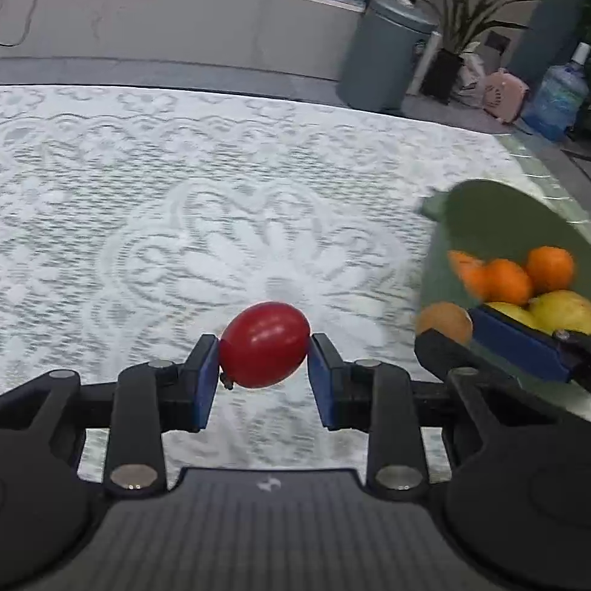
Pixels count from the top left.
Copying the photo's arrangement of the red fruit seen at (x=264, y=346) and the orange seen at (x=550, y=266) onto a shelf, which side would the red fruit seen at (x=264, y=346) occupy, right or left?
left
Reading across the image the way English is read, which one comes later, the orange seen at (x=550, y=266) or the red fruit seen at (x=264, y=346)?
the orange
